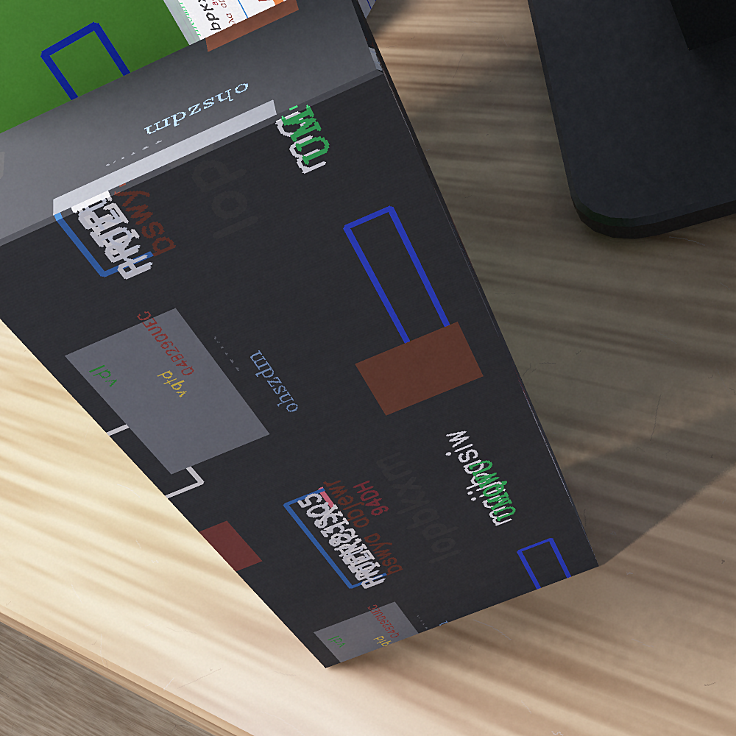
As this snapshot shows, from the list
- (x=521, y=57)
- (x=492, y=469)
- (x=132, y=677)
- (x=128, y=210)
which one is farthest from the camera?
(x=521, y=57)

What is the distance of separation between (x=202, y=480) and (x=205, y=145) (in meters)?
0.09

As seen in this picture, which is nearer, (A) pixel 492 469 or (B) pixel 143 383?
(B) pixel 143 383

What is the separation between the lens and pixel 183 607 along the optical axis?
359 millimetres

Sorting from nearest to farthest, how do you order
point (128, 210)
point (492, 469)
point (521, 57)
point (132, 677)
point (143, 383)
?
1. point (128, 210)
2. point (143, 383)
3. point (492, 469)
4. point (132, 677)
5. point (521, 57)

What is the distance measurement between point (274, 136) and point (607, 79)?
0.27 meters

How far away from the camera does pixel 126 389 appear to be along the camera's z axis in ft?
0.76

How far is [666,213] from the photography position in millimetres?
376

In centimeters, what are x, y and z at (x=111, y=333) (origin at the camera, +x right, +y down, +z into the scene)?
(-5.0, -0.7, 21.9)

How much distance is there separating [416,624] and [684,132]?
20.0 cm

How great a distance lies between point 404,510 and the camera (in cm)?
27.8

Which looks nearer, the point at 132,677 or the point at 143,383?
the point at 143,383

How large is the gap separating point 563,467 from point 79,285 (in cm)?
17.9

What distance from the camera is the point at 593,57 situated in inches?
17.33

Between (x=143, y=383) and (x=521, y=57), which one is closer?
(x=143, y=383)

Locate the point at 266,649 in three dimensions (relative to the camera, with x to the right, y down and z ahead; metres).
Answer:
(-0.031, 0.085, 0.338)

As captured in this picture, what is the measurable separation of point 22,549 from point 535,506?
20.5 centimetres

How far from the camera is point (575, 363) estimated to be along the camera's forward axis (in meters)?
0.36

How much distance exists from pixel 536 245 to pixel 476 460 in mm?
152

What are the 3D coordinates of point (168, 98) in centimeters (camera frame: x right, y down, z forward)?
(-3.7, -5.0, 20.8)

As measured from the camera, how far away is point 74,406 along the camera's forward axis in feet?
1.44

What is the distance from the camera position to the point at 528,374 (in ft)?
1.20

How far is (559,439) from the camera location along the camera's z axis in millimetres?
346
